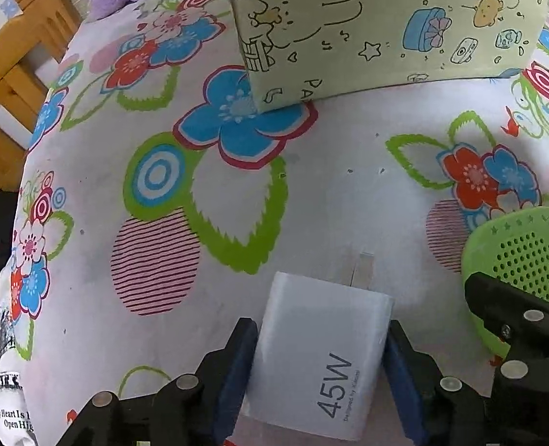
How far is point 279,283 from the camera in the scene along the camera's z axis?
0.105 metres

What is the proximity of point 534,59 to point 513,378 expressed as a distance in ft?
0.990

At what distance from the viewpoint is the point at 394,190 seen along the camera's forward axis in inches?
5.47

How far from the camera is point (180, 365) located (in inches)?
4.86

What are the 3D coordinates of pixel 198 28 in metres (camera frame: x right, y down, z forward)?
(-0.077, -0.182, 0.230)

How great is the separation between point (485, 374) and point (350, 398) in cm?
7.3

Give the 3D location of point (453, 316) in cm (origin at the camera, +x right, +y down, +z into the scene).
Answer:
(8.0, 4.2, 11.2)

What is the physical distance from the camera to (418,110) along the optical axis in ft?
0.513

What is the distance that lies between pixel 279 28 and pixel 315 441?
7.21 inches

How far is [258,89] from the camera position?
0.488ft

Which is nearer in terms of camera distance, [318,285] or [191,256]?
[318,285]

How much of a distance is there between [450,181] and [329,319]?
0.329 ft

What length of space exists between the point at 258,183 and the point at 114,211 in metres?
0.090

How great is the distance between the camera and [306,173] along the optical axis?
0.491 ft

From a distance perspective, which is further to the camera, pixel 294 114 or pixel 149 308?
pixel 294 114

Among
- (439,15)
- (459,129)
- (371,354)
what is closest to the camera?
(371,354)

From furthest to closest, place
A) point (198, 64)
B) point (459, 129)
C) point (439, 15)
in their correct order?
1. point (198, 64)
2. point (459, 129)
3. point (439, 15)

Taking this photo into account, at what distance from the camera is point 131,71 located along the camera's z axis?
22.2cm

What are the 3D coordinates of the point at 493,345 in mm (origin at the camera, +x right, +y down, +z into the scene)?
(97, 54, 98)

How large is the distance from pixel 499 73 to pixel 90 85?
0.353 metres

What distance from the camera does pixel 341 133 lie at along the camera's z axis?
156 mm

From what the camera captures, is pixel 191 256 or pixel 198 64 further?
pixel 198 64

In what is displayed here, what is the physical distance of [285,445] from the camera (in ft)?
0.338
